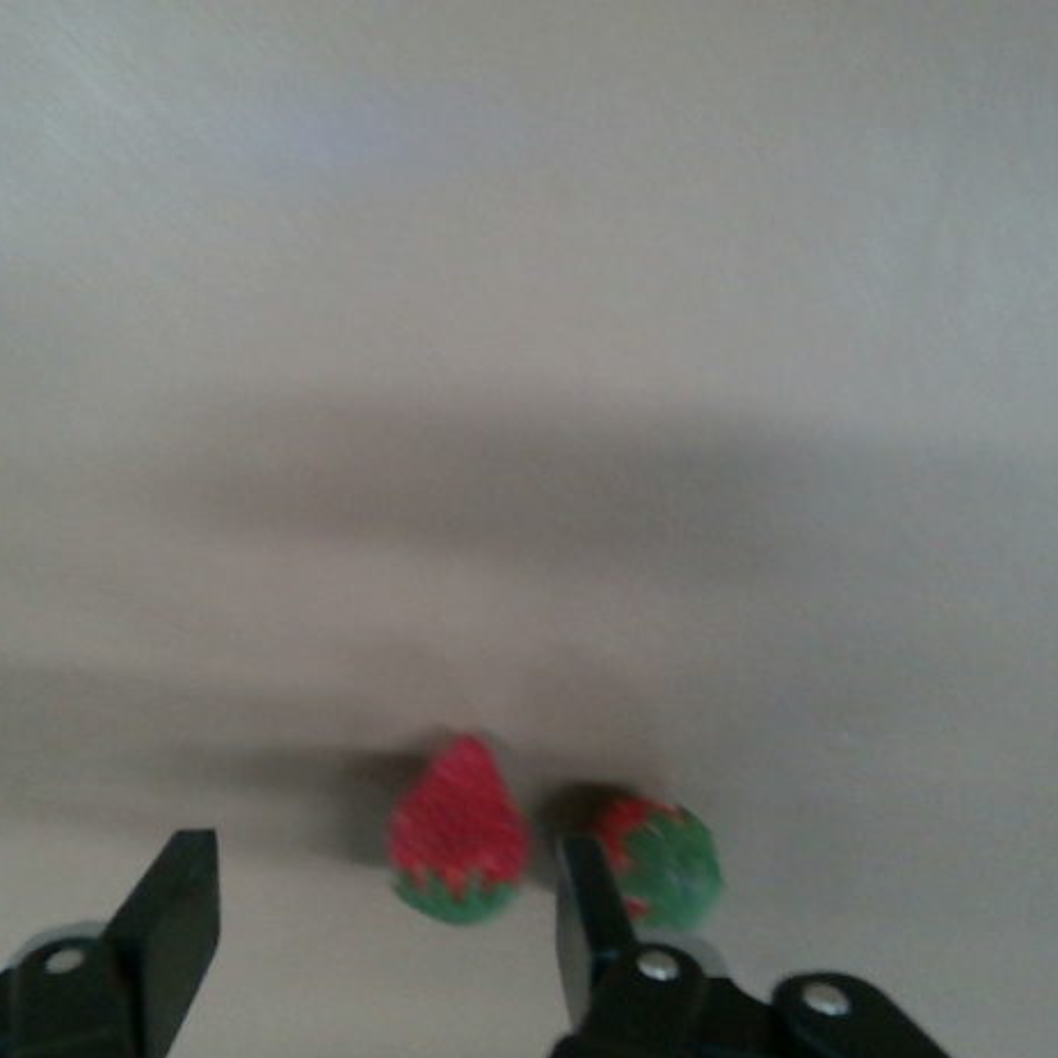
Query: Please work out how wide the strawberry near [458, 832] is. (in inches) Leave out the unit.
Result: 1.2
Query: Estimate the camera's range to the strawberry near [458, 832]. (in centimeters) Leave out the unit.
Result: 19.5
